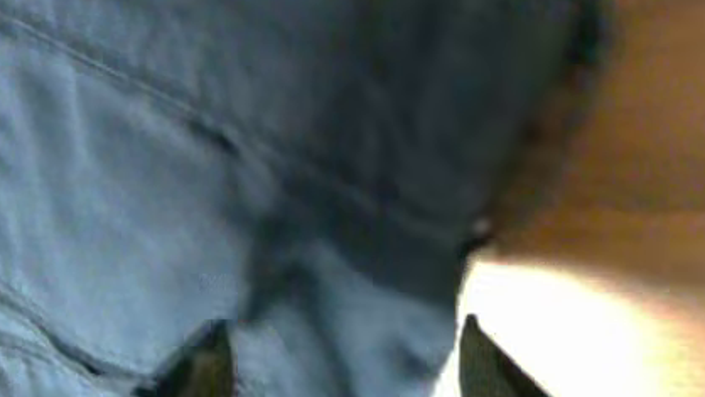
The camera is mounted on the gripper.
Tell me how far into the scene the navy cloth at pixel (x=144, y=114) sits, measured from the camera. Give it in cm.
11.7 cm
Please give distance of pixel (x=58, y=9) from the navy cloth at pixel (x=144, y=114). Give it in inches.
1.2 in
